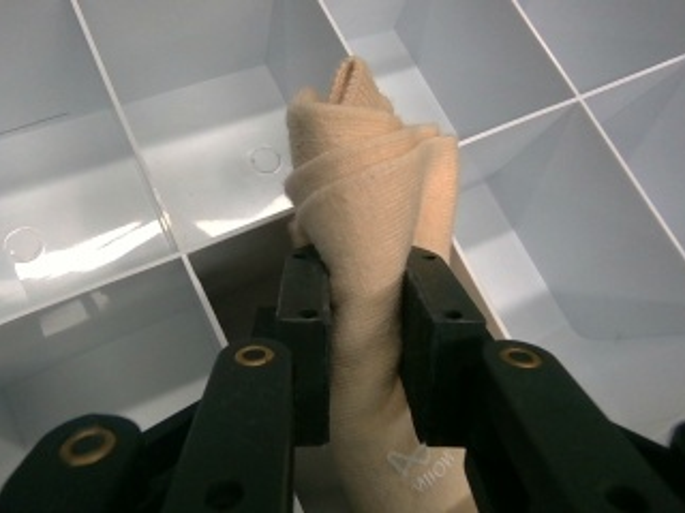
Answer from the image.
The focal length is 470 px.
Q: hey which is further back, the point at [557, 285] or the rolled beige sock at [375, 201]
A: point at [557, 285]
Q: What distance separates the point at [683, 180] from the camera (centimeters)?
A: 18.3
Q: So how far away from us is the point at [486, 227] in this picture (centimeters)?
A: 18.5
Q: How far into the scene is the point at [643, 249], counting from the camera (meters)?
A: 0.142
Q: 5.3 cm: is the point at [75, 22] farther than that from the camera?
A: yes
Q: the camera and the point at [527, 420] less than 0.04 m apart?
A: no
